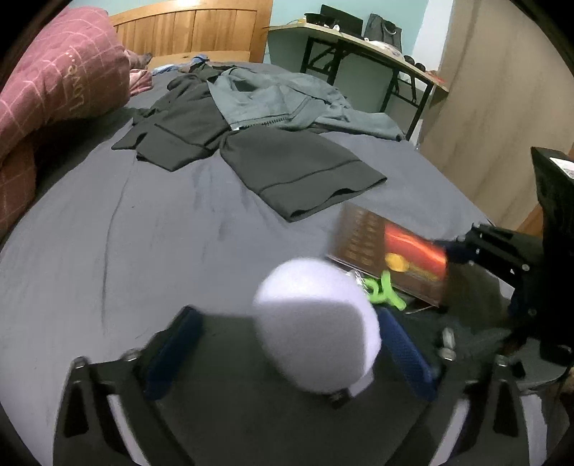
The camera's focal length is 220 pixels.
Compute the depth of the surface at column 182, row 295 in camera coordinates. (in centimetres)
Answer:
The surface at column 182, row 295 sits about 11 cm away.
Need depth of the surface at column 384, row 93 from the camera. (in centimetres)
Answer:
I'd say 140 cm.
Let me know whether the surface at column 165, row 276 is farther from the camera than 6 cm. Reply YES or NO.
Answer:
YES
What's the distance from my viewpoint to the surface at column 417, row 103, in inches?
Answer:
I'd say 47 in.
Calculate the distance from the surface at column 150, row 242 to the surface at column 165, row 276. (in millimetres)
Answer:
My estimate is 32 mm.
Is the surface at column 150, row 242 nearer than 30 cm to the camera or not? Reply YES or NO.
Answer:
YES
